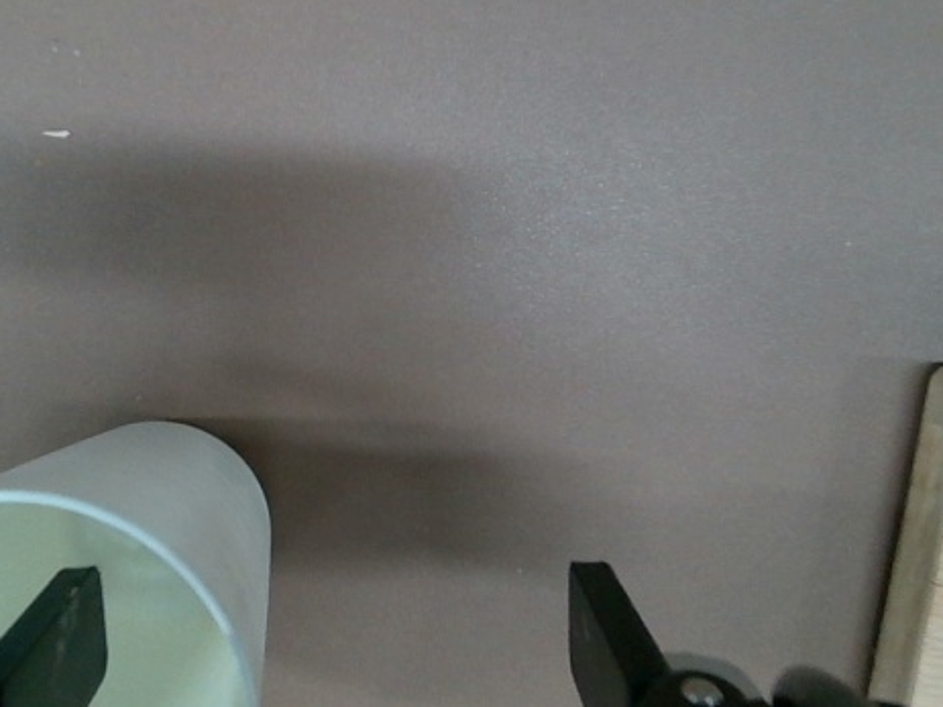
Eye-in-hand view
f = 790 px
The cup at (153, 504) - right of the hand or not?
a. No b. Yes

a. No

